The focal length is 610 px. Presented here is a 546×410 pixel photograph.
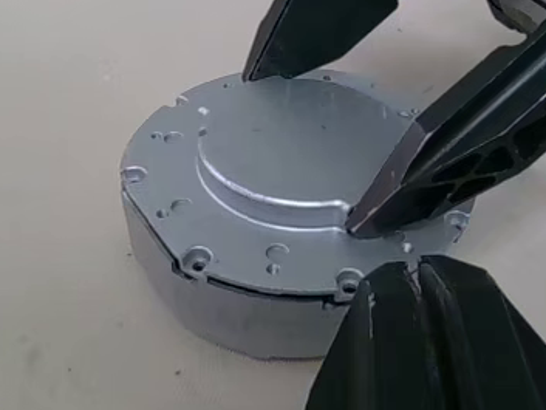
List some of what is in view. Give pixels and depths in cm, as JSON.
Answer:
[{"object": "motor housing", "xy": [225, 300], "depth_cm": 13.5}]

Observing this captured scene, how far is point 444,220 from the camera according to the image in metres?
0.144

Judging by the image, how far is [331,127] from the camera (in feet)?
0.537

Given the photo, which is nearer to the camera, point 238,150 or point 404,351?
point 404,351

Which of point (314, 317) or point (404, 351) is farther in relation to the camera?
point (314, 317)

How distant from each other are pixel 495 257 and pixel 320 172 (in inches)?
2.55

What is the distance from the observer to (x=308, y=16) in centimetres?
17.3

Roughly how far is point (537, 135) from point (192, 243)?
3.08 inches

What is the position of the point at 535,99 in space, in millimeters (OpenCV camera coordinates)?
(52, -21, 115)

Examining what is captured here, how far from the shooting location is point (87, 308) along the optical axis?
6.14 inches

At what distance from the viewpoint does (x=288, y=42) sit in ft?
0.578

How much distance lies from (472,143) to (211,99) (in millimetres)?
80

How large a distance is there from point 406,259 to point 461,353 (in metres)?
0.071

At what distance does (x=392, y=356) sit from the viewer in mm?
67

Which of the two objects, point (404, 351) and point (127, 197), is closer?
point (404, 351)

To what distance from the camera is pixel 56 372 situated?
0.145m

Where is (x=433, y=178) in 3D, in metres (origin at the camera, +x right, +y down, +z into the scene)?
(0.034, -0.005, 0.126)

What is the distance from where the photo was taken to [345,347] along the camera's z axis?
73 mm
